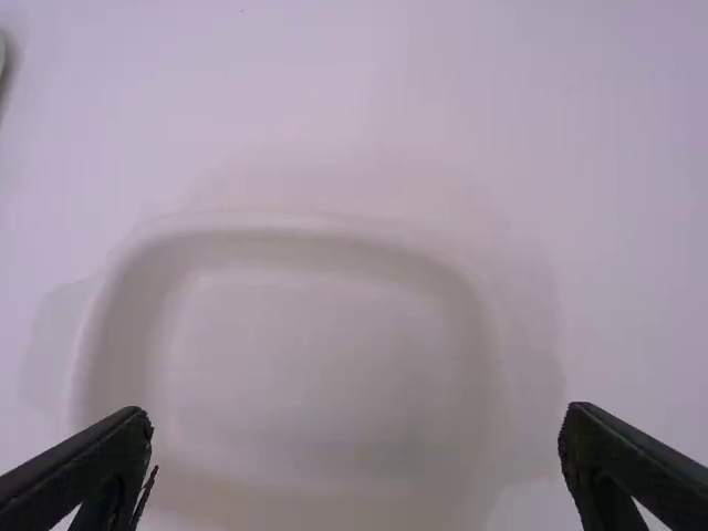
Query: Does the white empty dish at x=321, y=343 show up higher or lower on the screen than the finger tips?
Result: Higher
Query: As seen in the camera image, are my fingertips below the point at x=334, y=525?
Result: No
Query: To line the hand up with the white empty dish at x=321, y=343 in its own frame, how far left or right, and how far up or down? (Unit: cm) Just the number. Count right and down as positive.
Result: -1.9, 6.0
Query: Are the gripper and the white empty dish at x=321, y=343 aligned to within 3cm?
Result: No
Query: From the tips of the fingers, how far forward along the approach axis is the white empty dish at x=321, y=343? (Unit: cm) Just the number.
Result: 11.7
